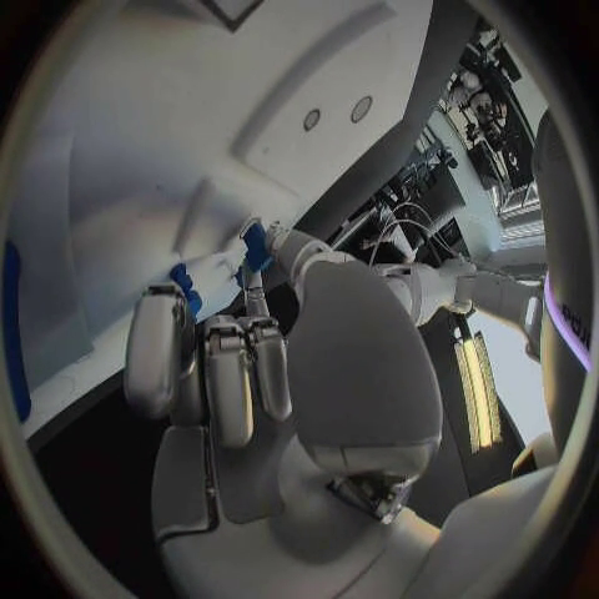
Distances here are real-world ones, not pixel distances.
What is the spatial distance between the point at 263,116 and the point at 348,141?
10.1 centimetres

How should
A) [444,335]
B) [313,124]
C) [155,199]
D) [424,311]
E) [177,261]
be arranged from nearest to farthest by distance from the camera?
[155,199], [313,124], [177,261], [424,311], [444,335]

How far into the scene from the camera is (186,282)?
4.39 inches

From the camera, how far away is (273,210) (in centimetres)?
14.6

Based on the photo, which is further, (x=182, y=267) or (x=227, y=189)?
(x=182, y=267)

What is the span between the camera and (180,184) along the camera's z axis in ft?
0.21

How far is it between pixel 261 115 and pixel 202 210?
0.172ft

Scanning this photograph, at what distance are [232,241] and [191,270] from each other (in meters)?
0.04

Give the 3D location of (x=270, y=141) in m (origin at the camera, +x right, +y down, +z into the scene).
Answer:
(-0.014, -0.070, 0.076)

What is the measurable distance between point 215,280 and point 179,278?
3.05 inches

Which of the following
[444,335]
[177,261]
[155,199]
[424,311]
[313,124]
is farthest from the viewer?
[444,335]

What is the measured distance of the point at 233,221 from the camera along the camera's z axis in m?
0.12

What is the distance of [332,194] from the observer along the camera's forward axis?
0.23 metres

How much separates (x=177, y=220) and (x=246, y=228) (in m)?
0.06

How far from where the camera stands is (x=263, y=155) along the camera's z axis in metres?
0.08

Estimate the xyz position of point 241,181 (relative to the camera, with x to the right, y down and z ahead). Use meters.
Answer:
(-0.033, -0.059, 0.092)

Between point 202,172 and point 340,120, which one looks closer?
point 202,172

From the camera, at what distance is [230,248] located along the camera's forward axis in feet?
0.47

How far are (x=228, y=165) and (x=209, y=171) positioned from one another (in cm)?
1.2

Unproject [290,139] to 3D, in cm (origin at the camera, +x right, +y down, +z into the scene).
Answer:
(-0.3, -7.8, 8.4)

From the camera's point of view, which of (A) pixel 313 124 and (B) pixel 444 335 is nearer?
(A) pixel 313 124

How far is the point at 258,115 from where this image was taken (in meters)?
0.06

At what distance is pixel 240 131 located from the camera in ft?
0.21
